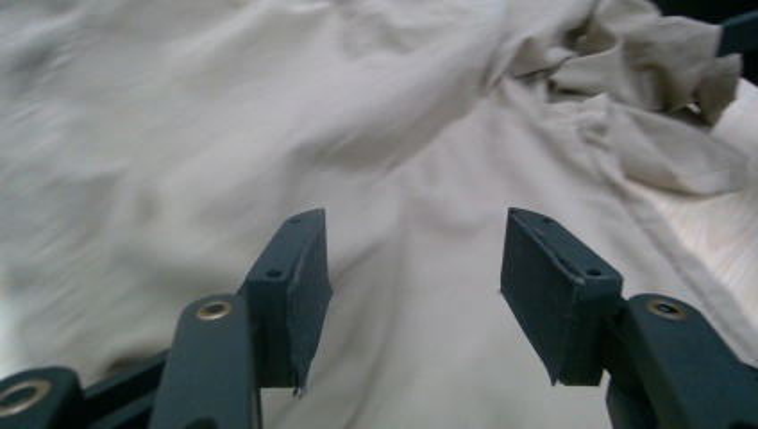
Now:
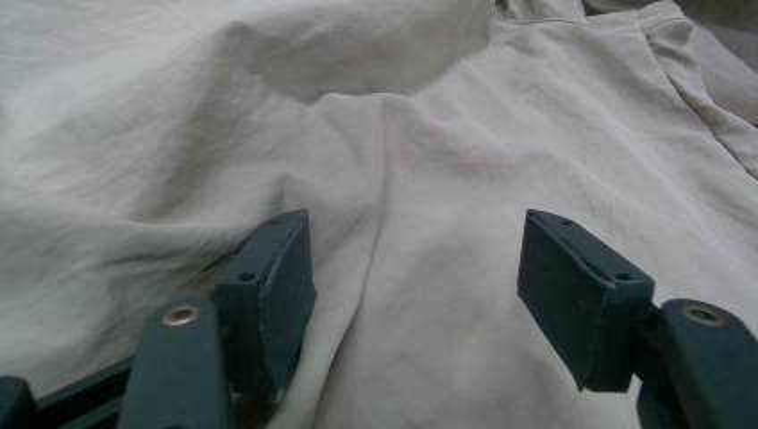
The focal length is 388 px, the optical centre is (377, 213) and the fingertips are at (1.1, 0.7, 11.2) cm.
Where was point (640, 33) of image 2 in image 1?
[573, 126]
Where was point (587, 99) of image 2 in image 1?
[534, 170]
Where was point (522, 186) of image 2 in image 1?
[483, 239]
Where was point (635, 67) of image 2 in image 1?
[568, 150]
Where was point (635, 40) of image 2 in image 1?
[568, 132]
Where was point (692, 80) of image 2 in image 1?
[609, 161]
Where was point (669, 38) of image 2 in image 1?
[593, 131]
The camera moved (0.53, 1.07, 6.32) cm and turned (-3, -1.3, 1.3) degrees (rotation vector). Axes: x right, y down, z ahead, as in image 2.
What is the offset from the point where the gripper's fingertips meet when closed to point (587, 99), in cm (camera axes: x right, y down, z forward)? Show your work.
Match in image 1: (534, 170)
Lens distortion: small
Corrected for the turn = (534, 170) rotated by (3, 1.3, -1.3) degrees = (544, 145)
Disparity in y = 145 - 99 = 46 px
Pixels from centre = 145 - 213 = -68 px
Depth = (focal length · move down - pixels from centre · move ahead) / disparity = (388 · 1.07 - (-68) · 6.32) / 46 = (415.16 - (-429.76)) / 46 = 844.92 / 46 = 18.4 cm
Right of the camera ≈ 10.1 cm
Down from the camera ≈ -5.5 cm
Offset = (right, down, depth) - fingertips = (10.1, -5.5, 18.4) - (1.1, 0.7, 11.2) = (9.0, -6.2, 7.2) cm
Between the fingers? no
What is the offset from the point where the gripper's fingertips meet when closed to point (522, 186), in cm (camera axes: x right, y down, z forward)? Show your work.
Match in image 1: (483, 239)
Lens distortion: small
Corrected for the turn = (483, 239) rotated by (3, 1.3, -1.3) degrees = (493, 216)
Disparity in y = 216 - 186 = 30 px
Pixels from centre = 216 - 213 = 3 px
Depth = (focal length · move down - pixels from centre · move ahead) / disparity = (388 · 1.07 - 3 · 6.32) / 30 = (415.16 - 18.96) / 30 = 396.2 / 30 = 13.2 cm
Right of the camera = (x - centre x) · depth / focal length = (522 - 377) · 13.2 / 388 = 4.9 cm
Down from the camera = (y - centre y) · depth / focal length = (186 - 213) · 13.2 / 388 = -0.9 cm
Offset = (right, down, depth) - fingertips = (4.9, -0.9, 13.2) - (1.1, 0.7, 11.2) = (3.8, -1.6, 2.0) cm
Between the fingers? no
